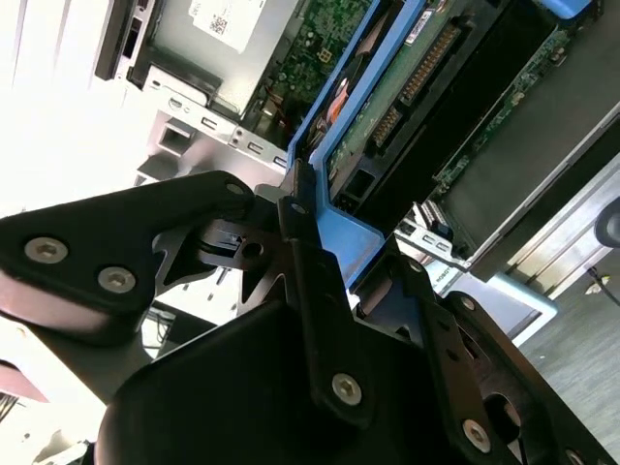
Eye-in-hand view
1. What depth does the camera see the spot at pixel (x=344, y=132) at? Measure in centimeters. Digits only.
16
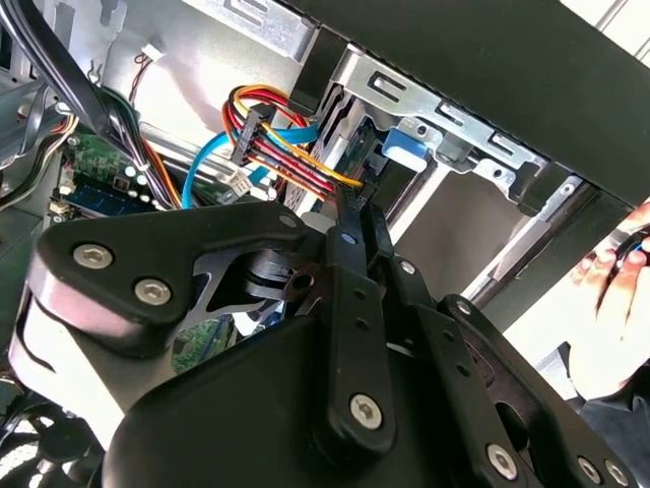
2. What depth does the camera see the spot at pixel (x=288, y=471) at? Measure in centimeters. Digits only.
6
